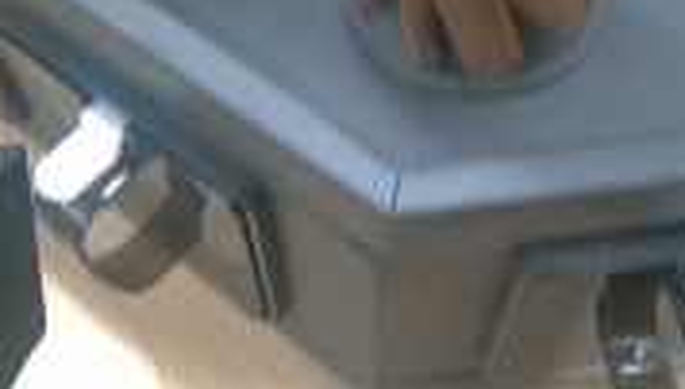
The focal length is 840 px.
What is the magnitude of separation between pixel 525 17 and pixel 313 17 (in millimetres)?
47

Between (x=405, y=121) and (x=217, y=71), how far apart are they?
4.0 cm

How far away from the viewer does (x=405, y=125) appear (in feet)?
0.54

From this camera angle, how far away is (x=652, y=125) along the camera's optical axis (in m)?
0.16

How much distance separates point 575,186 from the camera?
0.14 metres

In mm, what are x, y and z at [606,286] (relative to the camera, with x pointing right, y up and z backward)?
(55, -19, -176)

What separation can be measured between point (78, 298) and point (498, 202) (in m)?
0.18

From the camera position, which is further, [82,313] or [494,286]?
[82,313]

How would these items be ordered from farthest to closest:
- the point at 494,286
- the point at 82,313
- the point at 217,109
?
the point at 82,313
the point at 494,286
the point at 217,109

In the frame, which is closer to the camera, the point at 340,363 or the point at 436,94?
the point at 436,94

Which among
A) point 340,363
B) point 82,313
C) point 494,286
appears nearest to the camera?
point 494,286

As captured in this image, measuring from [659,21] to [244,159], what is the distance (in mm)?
93

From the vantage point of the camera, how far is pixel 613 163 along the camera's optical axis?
138 millimetres

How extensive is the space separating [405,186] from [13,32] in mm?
102

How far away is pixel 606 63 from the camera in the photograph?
171 millimetres

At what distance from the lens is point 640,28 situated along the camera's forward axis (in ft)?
0.57

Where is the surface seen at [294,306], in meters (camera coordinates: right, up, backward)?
(-0.012, -0.029, -0.222)

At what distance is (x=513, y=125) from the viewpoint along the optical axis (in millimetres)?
164

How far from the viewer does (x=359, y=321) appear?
0.622 feet

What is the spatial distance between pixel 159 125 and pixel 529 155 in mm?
76

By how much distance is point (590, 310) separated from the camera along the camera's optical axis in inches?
7.36

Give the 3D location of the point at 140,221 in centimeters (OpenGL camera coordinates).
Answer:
(-4.8, -0.6, -20.2)

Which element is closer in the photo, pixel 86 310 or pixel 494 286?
pixel 494 286
